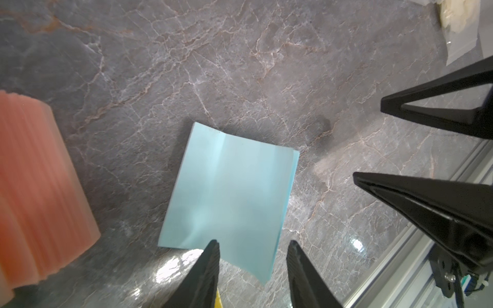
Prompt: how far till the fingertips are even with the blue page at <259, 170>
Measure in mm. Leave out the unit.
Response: 35

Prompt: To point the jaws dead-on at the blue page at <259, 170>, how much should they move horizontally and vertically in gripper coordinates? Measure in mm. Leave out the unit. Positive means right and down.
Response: (6, -26)

